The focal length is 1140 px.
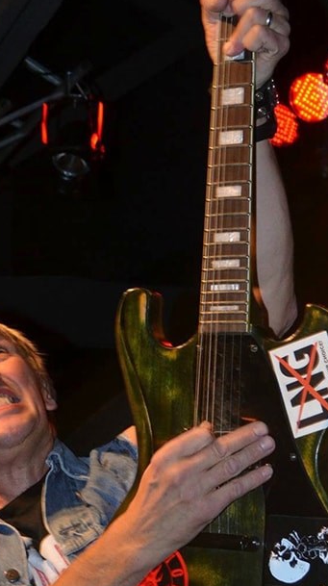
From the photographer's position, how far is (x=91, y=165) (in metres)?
5.79

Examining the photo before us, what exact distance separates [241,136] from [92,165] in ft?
12.5

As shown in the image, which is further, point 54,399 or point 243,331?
point 54,399

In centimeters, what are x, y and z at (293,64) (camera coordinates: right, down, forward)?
(65, -114, 584)

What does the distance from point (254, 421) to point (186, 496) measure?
0.62 ft

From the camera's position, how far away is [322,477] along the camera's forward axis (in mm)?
1818

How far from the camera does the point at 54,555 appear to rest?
7.25 ft

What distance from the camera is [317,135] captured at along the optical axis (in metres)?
5.68

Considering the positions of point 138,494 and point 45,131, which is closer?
point 138,494

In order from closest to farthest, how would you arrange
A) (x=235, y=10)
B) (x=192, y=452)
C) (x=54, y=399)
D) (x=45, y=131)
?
(x=192, y=452)
(x=235, y=10)
(x=54, y=399)
(x=45, y=131)

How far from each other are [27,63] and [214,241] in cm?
356

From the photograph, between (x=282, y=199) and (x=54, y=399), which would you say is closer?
(x=282, y=199)

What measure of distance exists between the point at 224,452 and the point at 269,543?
20cm

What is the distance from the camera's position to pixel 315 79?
536 cm

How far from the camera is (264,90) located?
2134mm

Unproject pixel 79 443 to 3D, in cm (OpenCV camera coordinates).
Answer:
(-57, 101, 759)

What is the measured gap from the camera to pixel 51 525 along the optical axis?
7.50ft

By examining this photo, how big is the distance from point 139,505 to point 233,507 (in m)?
0.21

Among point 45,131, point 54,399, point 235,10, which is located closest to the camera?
point 235,10

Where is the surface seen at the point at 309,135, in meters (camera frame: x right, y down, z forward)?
(0.72, -0.78, 5.72)

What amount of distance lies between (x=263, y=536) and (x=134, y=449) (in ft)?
2.07

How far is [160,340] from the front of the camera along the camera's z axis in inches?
78.7

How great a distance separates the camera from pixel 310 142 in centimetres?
574
